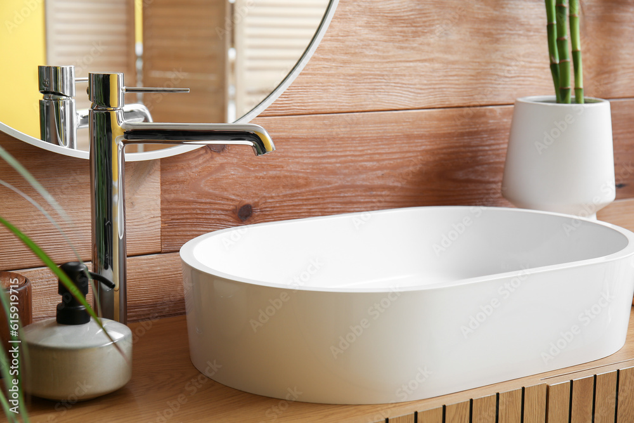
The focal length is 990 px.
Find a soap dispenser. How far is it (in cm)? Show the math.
Pixel: (76, 348)
Endpoints: (73, 400), (81, 263)
Apparent span = √((81 − 73)² + (400 − 263)²) = 137 px
True span ≈ 14.4 cm
Depth = focal length × true span ÷ apparent span = 990 × 14.4 ÷ 137 = 104.1 cm
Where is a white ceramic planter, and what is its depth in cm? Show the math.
Pixel: (560, 156)
Endpoints: (553, 97), (568, 214)
Apparent span = √((568 − 553)² + (214 − 97)²) = 118 px
True span ≈ 17.0 cm
Depth = focal length × true span ÷ apparent span = 990 × 17.0 ÷ 118 = 142.6 cm
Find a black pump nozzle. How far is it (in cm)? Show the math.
Pixel: (70, 301)
Endpoints: (68, 324), (84, 264)
Apparent span = √((84 − 68)² + (324 − 264)²) = 62 px
True span ≈ 6.6 cm
Depth = focal length × true span ÷ apparent span = 990 × 6.6 ÷ 62 = 105.4 cm
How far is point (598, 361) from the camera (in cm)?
116.2
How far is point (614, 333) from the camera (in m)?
1.174
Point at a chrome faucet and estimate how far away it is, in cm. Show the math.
Pixel: (113, 171)
Endpoints: (96, 304), (168, 89)
Apparent span = √((168 − 96)² + (304 − 89)²) = 227 px
True span ≈ 25.2 cm
Depth = focal length × true span ÷ apparent span = 990 × 25.2 ÷ 227 = 109.9 cm
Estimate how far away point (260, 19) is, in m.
1.326
